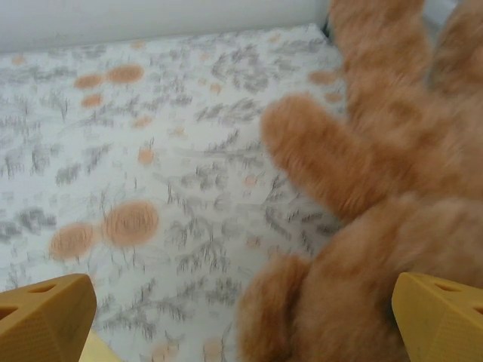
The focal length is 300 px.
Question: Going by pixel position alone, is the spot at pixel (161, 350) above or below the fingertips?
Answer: The spot at pixel (161, 350) appears below the fingertips in the shot.

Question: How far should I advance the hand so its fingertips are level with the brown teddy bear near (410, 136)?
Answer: About 9.6 centimetres along the axis.

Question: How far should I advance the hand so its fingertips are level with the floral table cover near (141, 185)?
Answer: About 14.4 centimetres along the axis.

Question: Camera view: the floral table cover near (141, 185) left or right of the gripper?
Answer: left

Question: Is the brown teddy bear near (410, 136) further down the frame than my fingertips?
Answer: No.

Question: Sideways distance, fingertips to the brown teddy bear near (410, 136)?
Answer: I'd say 9.7 centimetres right.

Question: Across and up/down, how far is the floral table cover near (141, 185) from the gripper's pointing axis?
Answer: The gripper should go 8.2 centimetres left and 3.7 centimetres down.

